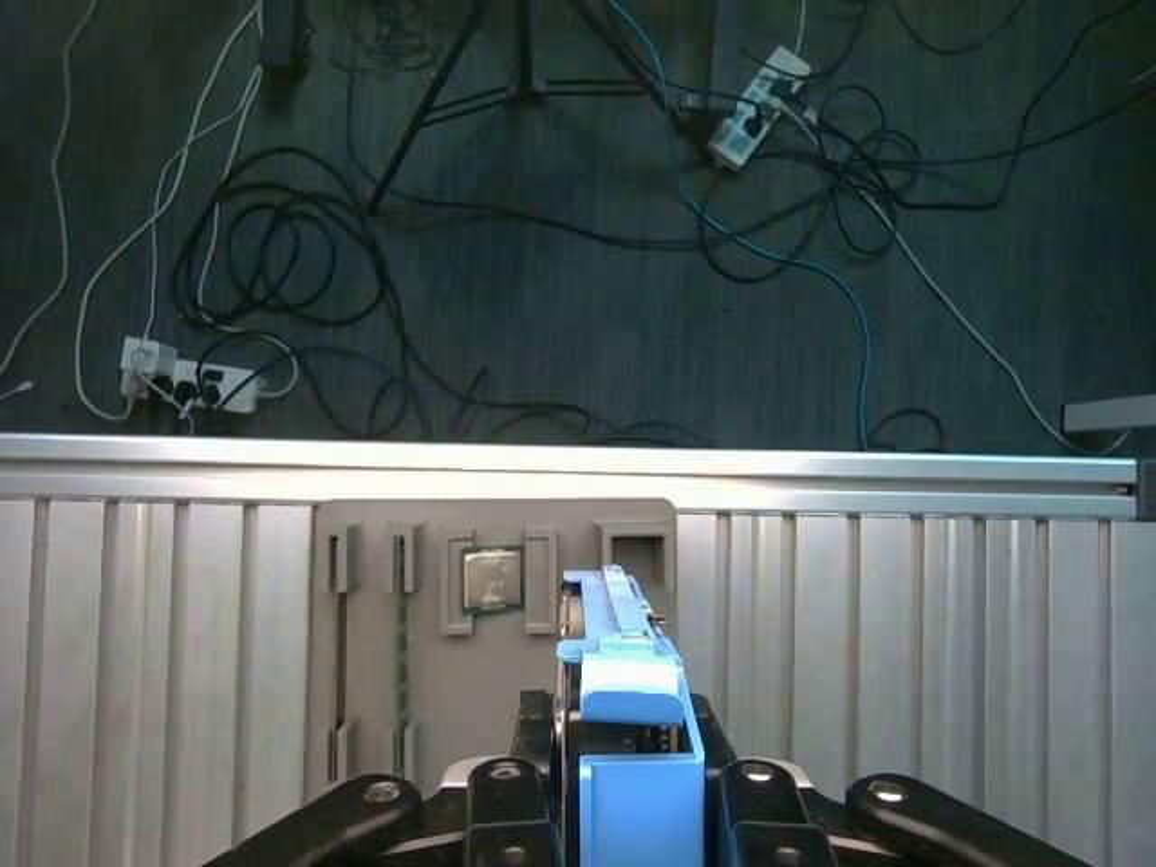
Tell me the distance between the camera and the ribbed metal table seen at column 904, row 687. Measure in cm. ~42.7 centimetres
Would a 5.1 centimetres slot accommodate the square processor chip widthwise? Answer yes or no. Yes
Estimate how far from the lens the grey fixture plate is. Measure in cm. ~40.5 centimetres
